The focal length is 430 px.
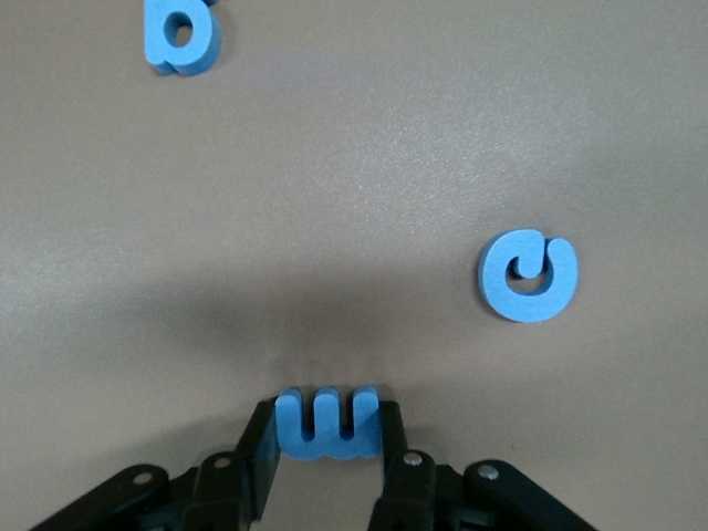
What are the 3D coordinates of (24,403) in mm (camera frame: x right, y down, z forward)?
(-120, 49, 154)

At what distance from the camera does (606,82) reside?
5.38 inches

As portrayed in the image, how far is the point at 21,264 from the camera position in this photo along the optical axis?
151mm

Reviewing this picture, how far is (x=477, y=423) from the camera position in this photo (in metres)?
0.147

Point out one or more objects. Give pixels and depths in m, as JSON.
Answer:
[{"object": "curled blue letter", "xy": [529, 278], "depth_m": 0.140}]

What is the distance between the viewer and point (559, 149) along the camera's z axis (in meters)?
0.139

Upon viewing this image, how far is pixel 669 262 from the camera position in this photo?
5.49 inches

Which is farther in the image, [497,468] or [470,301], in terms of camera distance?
[470,301]

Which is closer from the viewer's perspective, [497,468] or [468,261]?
[497,468]

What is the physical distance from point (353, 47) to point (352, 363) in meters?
0.106

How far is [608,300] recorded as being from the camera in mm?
141

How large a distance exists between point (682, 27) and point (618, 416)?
127mm

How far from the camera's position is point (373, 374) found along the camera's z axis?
0.484 ft

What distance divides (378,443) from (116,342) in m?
0.098

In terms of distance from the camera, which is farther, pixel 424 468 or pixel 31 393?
pixel 31 393

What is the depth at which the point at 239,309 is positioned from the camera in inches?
5.84

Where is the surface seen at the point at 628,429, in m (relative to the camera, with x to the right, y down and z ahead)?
(0.092, 0.055, 0.144)

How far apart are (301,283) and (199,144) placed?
5.9 centimetres
